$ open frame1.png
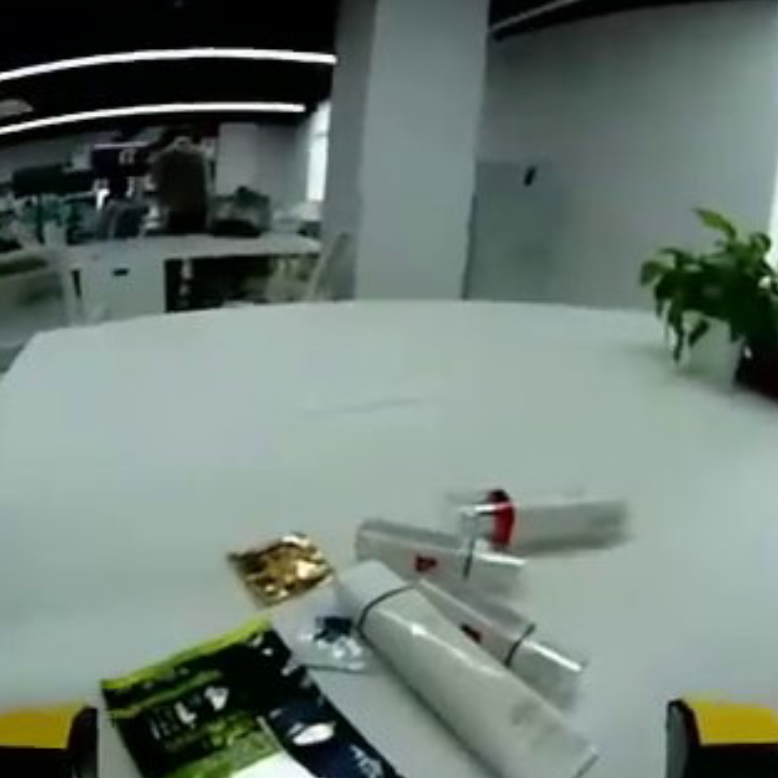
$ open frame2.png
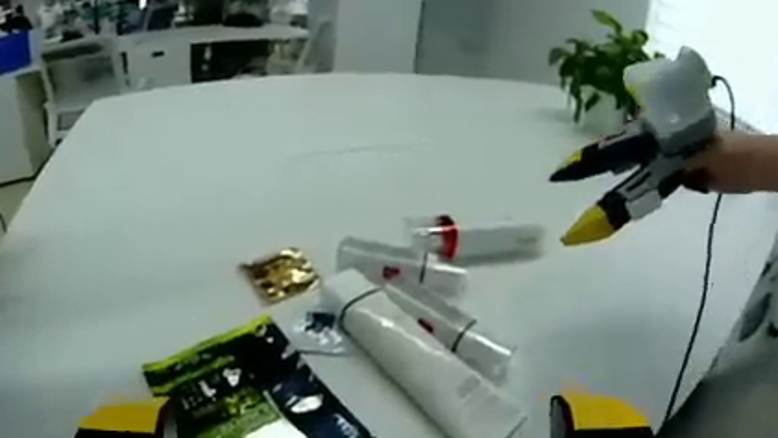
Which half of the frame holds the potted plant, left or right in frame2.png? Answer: right
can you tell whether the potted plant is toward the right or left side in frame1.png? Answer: right
